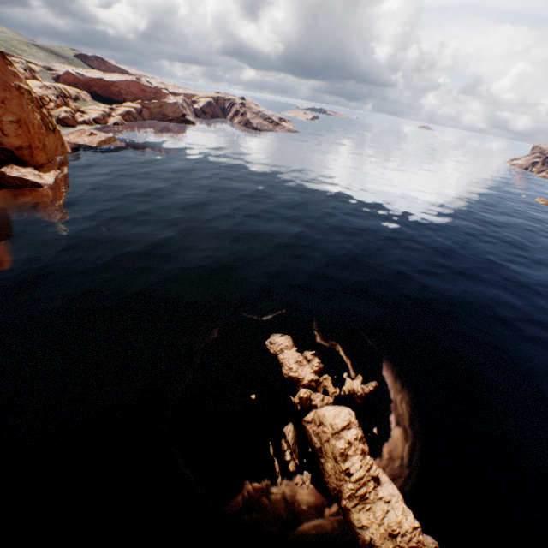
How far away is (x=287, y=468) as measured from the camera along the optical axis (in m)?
16.9

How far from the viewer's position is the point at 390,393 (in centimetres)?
2231

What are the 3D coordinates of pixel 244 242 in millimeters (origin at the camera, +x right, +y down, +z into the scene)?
(-4218, -4463, 39125)

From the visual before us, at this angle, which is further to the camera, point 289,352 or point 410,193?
point 410,193

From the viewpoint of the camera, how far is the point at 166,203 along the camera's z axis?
152ft

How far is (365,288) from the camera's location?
33.9 meters

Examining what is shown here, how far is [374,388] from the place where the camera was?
2233 centimetres

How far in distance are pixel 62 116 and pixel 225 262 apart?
7997cm

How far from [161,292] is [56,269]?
459 inches

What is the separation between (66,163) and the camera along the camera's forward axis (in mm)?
55188

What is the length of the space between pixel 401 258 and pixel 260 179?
124ft

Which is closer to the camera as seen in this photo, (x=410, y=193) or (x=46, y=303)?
(x=46, y=303)

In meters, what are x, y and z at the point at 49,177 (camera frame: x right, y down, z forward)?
(-39.25, -16.82, 47.84)

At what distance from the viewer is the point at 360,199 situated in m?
62.7

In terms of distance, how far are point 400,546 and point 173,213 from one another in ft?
144

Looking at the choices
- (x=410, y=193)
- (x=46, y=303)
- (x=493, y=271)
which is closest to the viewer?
(x=46, y=303)

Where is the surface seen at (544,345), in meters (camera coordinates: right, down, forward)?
(29.47, 7.80, 29.89)

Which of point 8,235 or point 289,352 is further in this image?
point 8,235

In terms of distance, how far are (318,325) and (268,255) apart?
1347 cm

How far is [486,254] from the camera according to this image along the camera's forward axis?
47.4 metres

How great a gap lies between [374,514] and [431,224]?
177ft

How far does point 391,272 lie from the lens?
38.0m

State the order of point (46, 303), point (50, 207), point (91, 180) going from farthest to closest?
1. point (91, 180)
2. point (50, 207)
3. point (46, 303)
